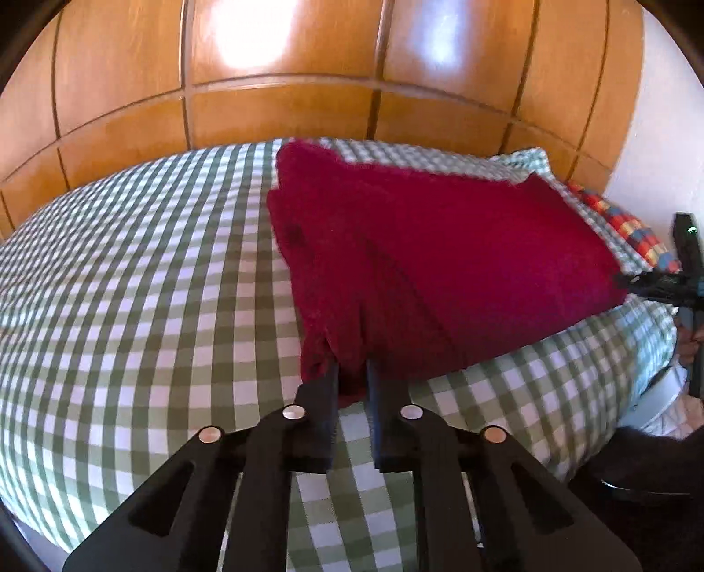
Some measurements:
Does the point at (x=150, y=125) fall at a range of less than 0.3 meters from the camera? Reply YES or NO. NO
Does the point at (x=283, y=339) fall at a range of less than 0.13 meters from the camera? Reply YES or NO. NO
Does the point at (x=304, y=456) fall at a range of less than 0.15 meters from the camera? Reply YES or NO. YES
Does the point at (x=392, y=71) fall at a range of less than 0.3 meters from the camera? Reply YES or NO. NO
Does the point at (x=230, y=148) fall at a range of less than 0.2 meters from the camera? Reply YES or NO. NO
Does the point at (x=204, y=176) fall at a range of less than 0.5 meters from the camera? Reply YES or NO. YES
